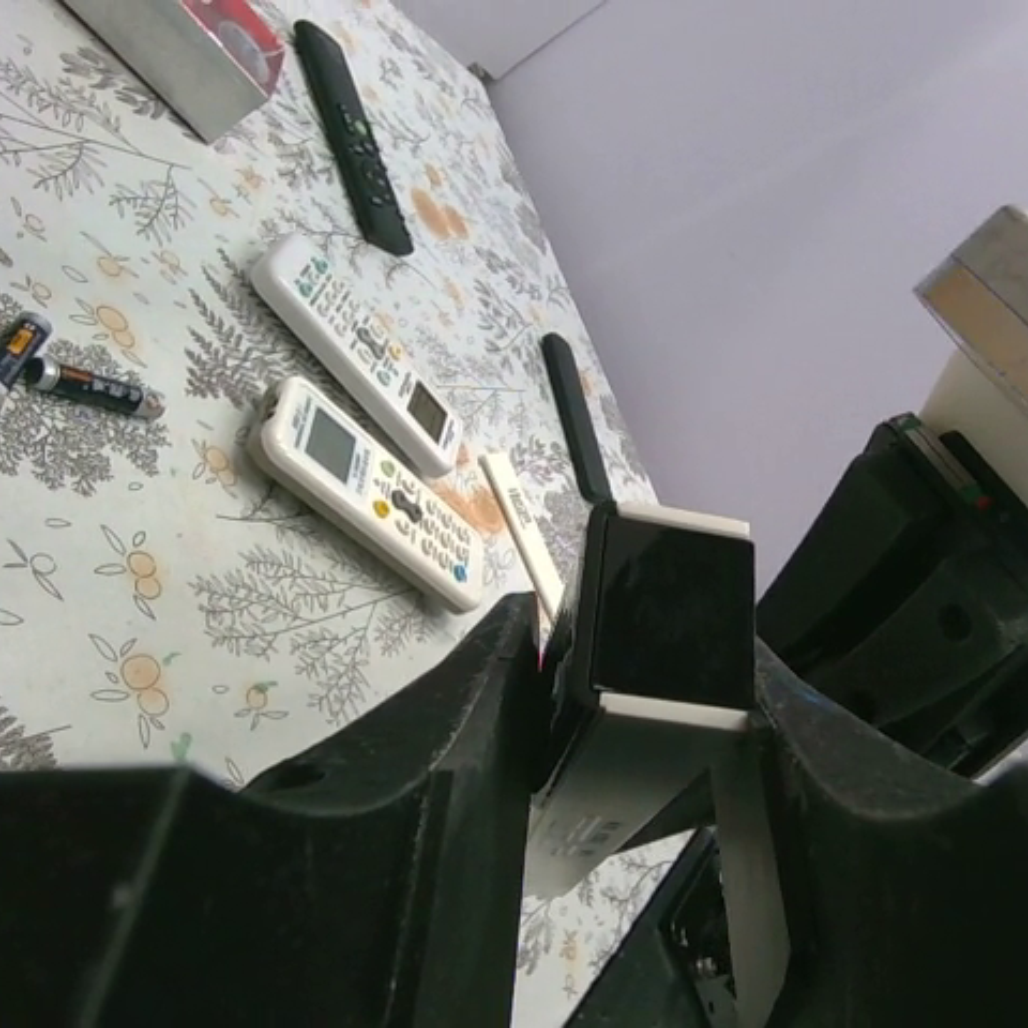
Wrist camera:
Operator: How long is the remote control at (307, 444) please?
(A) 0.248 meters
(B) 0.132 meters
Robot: B
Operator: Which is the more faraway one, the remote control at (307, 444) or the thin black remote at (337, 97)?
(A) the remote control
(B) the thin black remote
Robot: B
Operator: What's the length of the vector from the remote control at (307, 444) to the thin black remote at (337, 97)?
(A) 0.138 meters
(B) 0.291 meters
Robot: B
